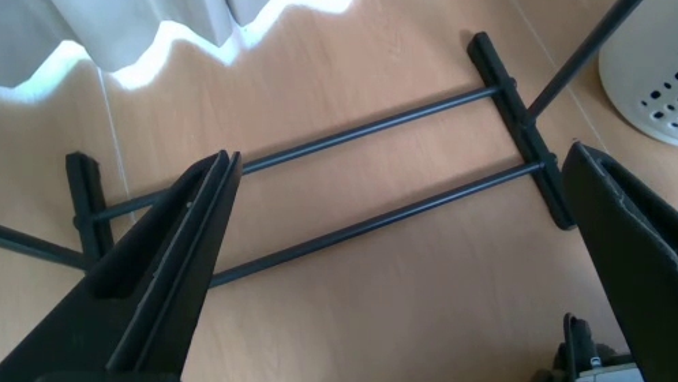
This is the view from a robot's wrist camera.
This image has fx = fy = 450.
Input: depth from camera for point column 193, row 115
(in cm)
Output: 83.0cm, roughly.
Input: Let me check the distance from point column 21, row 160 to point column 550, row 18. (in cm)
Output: Best guess: 104.7cm.
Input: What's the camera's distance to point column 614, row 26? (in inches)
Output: Estimated at 20.3in.
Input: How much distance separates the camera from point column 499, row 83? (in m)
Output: The depth is 0.812m.
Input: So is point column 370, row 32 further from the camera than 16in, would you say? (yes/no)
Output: yes
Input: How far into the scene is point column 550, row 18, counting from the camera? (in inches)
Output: The depth is 35.4in.
